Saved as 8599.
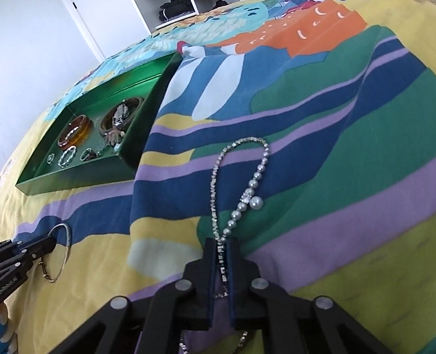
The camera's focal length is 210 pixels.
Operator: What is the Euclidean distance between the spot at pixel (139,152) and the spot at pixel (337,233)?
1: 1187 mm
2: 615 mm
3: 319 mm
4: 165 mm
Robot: 4
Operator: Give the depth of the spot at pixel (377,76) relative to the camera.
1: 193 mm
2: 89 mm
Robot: 2
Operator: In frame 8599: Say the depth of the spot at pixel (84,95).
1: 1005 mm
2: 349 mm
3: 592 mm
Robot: 2
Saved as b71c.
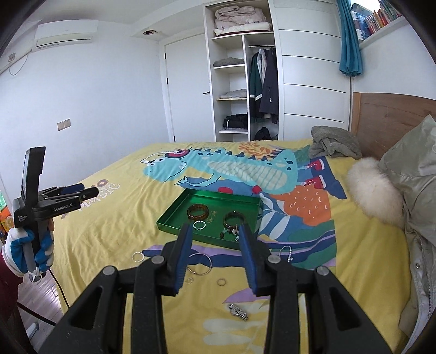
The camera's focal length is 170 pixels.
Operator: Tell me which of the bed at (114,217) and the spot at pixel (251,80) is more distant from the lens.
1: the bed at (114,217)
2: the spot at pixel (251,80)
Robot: 2
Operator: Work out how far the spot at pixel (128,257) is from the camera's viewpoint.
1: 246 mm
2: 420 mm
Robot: 2
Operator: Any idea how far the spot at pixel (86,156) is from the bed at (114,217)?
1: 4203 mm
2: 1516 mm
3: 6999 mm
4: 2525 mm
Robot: 2
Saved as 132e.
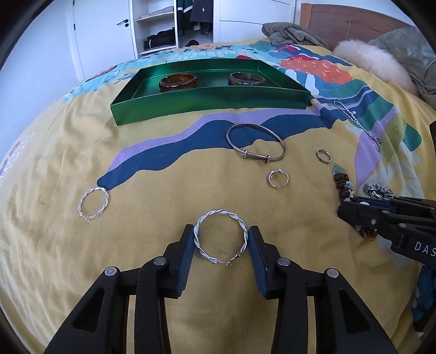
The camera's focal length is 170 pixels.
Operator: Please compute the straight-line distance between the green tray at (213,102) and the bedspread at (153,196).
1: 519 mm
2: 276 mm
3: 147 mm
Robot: 3
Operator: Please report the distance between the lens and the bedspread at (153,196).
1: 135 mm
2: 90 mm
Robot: 1
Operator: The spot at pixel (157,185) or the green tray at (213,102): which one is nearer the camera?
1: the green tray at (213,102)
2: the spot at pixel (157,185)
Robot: 2
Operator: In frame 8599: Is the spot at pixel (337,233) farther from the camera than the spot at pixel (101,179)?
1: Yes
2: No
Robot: 2
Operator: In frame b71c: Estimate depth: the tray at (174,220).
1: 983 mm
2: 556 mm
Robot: 2
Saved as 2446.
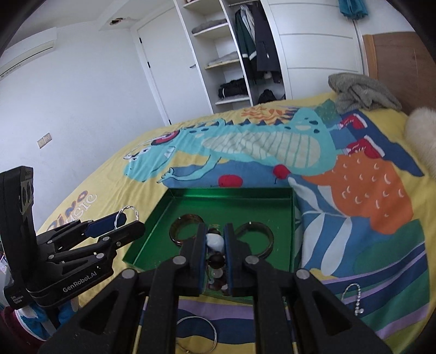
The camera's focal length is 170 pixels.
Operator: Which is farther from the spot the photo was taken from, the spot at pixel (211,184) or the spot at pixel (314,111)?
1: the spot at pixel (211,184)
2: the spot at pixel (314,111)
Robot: 2
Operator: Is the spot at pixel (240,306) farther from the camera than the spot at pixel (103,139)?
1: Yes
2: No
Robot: 2
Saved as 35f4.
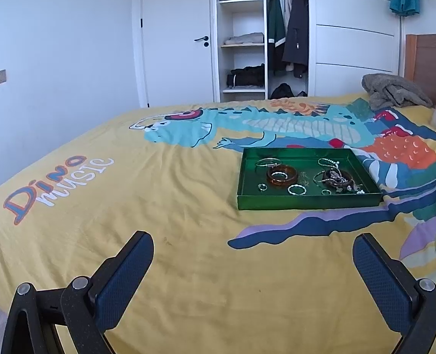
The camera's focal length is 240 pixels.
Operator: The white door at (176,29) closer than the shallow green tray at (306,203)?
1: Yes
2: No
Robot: 2
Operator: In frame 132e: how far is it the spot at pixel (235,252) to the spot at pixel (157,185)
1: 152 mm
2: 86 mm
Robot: 2
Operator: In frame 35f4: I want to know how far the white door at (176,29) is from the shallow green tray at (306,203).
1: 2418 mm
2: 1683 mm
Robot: 1
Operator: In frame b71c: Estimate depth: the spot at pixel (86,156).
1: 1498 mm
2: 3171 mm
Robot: 1
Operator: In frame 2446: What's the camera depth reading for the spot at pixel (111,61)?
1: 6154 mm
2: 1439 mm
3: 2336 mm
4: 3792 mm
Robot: 2
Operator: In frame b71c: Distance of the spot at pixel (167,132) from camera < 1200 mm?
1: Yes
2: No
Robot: 2
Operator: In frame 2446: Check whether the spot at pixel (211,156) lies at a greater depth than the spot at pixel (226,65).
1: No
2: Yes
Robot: 1
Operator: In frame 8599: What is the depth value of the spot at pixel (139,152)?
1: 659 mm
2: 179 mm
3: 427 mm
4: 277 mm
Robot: 2
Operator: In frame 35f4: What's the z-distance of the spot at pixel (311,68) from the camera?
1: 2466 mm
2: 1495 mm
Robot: 2
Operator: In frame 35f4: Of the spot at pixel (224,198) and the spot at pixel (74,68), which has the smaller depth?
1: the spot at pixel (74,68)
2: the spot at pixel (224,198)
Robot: 2
